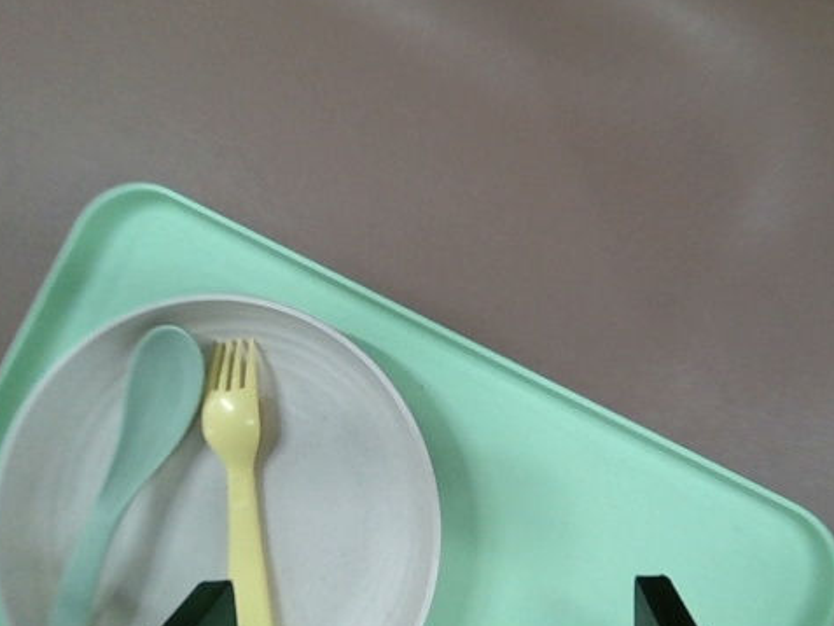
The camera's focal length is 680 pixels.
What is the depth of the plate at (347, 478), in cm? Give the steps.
Real span ~ 19.5 cm
Edges: (13, 423), (424, 621)
Span in pixels = sqrt((424 - 13)**2 + (621 - 423)**2) = 456 px
Depth = focal length * real span / span in pixels = 680 * 19.5 / 456 = 29.1 cm
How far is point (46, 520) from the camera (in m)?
0.29
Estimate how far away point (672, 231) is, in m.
0.30
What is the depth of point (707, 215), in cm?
30.3
